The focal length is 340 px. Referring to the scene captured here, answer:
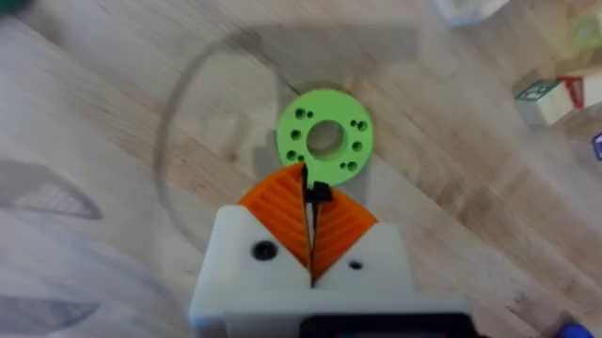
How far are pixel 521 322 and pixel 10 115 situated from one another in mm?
583

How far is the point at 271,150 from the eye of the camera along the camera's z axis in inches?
12.73

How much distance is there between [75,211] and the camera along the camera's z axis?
0.316 m

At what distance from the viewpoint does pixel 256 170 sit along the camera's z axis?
1.073 feet

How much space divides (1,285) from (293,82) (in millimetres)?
339

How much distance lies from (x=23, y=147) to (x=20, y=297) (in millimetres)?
154

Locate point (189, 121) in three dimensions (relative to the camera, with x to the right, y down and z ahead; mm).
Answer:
(-103, -38, 306)

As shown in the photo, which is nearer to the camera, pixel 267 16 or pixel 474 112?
pixel 267 16

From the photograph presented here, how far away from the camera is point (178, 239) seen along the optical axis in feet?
1.108

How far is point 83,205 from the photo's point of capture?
1.035 feet

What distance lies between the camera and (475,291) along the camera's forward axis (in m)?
0.403

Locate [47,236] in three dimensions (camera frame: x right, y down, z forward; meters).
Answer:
(-0.240, 0.068, 0.320)

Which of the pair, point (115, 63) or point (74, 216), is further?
point (74, 216)

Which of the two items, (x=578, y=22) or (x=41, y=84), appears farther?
(x=578, y=22)

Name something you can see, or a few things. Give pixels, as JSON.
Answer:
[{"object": "small dark screw", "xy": [320, 195]}]

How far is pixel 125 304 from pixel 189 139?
189 millimetres

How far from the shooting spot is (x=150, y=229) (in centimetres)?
33.1

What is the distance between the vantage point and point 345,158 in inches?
12.35
